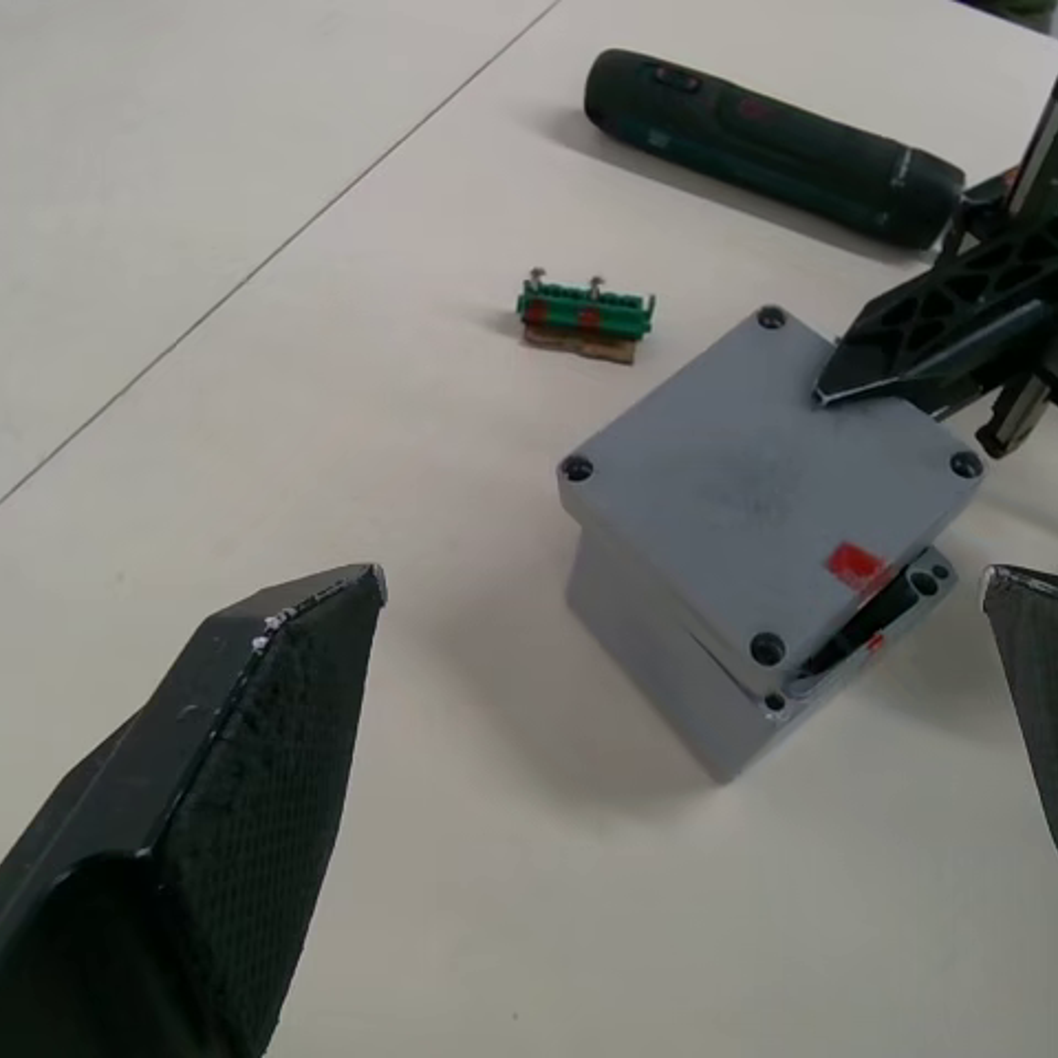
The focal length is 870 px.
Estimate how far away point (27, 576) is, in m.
0.23
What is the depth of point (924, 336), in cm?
21.7
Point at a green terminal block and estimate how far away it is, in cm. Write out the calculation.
Location: (587, 320)
Edges: (519, 301), (648, 328)
Size in pixels = sqrt((648 - 519)**2 + (328 - 301)**2) = 132 px
Real size ~ 4.7 cm
Depth = focal length * real size / size in pixels = 870 * 4.7 / 132 = 31.0 cm
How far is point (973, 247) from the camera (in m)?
0.23
